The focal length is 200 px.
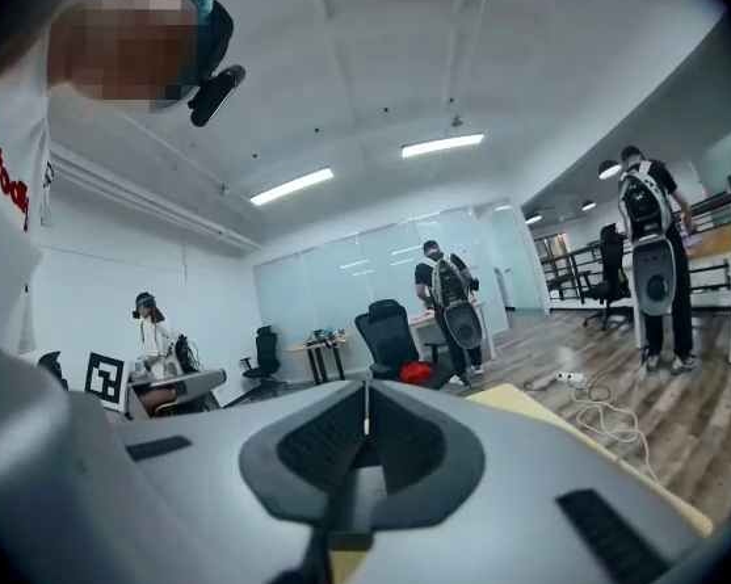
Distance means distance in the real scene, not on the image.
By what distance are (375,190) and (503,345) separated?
328.0 centimetres

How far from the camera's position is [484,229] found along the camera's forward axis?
3.38m

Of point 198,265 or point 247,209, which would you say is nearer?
point 198,265

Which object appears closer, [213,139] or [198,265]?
[213,139]

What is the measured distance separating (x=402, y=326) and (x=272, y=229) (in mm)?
3287

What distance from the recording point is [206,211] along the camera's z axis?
272.0 cm

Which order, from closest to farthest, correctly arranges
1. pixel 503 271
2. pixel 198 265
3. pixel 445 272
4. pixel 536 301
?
pixel 445 272 < pixel 198 265 < pixel 536 301 < pixel 503 271

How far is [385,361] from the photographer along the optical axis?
5.290 ft

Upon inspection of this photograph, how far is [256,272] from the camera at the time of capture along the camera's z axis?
144.40 inches

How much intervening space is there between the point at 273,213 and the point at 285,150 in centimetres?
141.9

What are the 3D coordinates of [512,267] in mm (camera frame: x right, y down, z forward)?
(2872, -468, 3354)

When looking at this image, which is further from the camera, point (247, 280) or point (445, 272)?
point (247, 280)

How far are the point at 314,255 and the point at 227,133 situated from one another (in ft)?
7.71

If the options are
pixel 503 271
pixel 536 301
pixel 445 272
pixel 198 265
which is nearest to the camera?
pixel 445 272

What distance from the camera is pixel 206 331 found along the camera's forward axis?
8.299 ft

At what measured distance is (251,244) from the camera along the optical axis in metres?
3.40

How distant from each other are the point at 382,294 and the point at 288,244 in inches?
79.50

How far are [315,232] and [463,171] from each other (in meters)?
3.05

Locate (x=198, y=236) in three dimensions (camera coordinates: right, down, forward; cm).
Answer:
(-278.1, -89.9, 267.2)

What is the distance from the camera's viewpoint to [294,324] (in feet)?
11.42

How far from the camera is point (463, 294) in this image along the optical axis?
177.7 centimetres

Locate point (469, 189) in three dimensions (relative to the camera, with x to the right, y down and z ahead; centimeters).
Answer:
(190.8, -186.9, 315.4)

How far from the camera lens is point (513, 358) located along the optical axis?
6.334 ft
